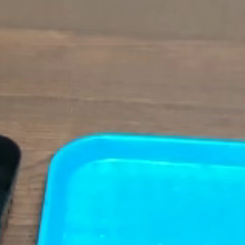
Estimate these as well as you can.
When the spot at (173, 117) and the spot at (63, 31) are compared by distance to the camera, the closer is the spot at (173, 117).
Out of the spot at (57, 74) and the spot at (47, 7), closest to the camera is the spot at (57, 74).
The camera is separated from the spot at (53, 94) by 478 mm.
